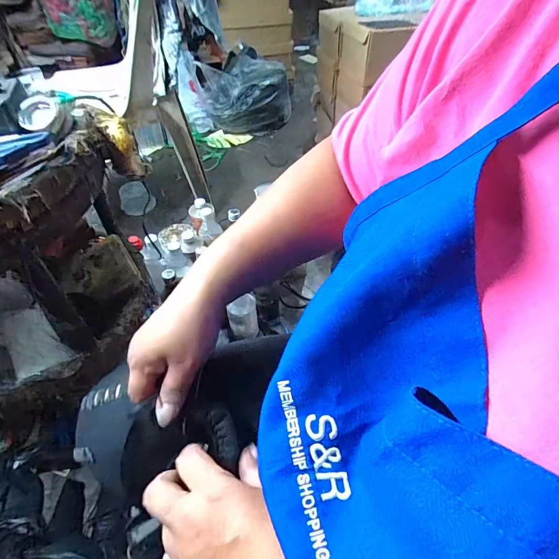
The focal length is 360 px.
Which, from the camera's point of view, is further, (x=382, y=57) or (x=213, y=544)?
(x=382, y=57)

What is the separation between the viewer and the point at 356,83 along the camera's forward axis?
1.127 m

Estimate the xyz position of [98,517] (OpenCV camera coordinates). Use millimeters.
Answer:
(-319, 420, 640)

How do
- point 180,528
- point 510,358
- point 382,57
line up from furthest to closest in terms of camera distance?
point 382,57, point 180,528, point 510,358

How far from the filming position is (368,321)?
182 millimetres

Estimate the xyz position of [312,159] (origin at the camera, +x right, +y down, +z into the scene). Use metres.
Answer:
(0.032, -0.117, 0.353)

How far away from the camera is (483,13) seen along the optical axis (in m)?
0.180

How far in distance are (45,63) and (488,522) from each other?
1934 mm

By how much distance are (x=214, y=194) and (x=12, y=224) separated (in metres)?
1.044

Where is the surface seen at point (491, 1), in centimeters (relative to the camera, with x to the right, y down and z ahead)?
(10.3, -13.5, 17.6)

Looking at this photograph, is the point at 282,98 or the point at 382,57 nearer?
the point at 382,57

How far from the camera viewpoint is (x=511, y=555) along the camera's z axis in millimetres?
105

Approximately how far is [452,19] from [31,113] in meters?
0.479

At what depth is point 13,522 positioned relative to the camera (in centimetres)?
61.2

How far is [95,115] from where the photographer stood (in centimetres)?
49.4

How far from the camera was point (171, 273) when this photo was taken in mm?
800

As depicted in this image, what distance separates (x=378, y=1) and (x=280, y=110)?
1.916ft

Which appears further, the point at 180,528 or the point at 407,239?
the point at 180,528

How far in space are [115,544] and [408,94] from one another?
29.60 inches

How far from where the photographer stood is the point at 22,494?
2.201 ft

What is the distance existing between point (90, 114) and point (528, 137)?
520 mm

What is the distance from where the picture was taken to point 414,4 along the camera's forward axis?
1081 mm

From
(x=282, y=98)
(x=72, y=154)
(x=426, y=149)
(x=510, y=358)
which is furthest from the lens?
(x=282, y=98)
